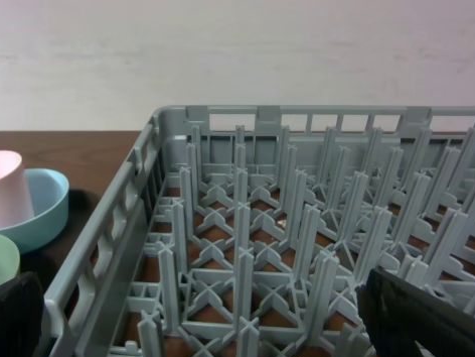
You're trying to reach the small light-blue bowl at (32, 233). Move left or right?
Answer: Left
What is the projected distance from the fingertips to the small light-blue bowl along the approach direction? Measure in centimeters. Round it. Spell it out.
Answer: Twenty-one centimetres
